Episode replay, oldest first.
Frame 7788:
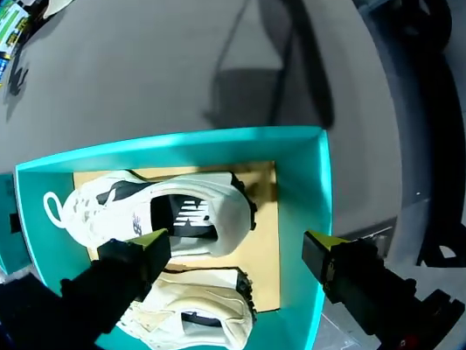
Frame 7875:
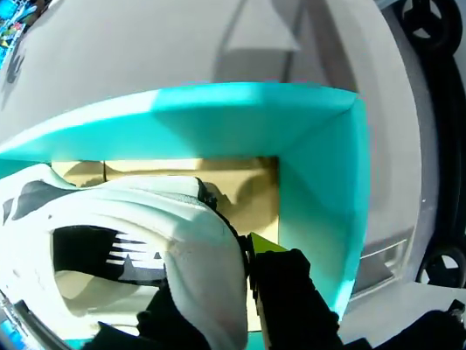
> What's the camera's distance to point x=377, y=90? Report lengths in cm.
19.3 cm
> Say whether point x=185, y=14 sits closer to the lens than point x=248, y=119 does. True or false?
false
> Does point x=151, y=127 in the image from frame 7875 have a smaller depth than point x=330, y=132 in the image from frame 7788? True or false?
true
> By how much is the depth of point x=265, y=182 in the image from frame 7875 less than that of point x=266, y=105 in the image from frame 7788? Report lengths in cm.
5.8 cm
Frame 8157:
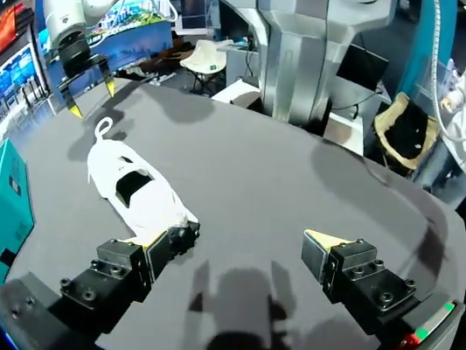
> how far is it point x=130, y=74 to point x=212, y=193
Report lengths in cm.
357.7 cm
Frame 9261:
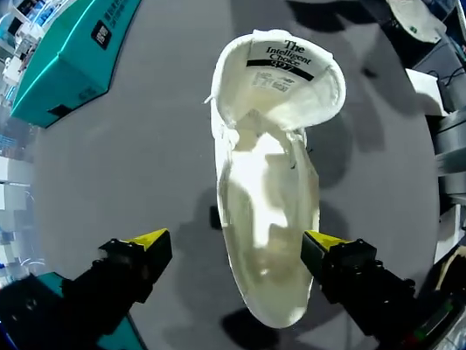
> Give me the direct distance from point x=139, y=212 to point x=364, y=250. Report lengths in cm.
26.5 cm
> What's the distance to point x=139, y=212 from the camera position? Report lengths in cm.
24.2 cm
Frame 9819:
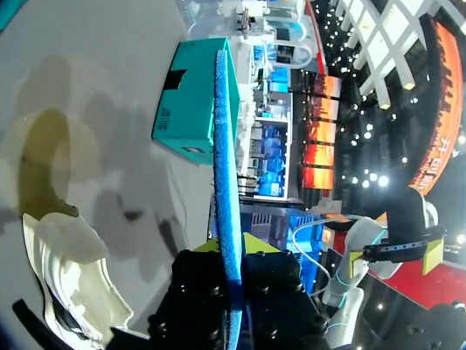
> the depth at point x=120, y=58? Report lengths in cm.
23.3 cm
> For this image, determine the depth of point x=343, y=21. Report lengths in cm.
443.9 cm
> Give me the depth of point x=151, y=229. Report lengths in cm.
42.1 cm
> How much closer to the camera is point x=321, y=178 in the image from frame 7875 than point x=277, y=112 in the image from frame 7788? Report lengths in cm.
16.2 cm
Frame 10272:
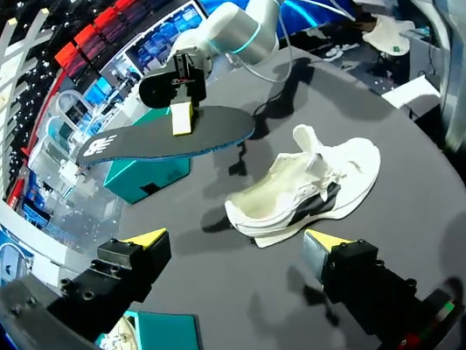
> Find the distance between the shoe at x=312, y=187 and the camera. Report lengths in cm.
23.3 cm
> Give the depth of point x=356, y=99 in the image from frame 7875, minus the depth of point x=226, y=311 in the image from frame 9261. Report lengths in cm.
-15.9 cm
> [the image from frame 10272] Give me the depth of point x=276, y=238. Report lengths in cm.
30.9 cm
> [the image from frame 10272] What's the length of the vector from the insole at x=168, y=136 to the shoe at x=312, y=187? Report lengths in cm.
19.4 cm
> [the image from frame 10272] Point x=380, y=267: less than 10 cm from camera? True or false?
true
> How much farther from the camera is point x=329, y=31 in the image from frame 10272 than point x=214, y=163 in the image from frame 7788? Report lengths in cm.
214.9 cm
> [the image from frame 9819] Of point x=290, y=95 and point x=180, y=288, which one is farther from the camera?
point x=290, y=95
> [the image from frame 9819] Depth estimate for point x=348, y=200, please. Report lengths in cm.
557.6 cm
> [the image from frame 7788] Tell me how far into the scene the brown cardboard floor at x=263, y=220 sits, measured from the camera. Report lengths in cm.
25.7 cm
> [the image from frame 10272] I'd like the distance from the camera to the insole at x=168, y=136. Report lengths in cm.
20.4 cm
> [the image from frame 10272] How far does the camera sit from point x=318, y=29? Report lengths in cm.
259.5 cm
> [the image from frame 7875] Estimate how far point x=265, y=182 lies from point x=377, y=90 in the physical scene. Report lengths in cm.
22.7 cm
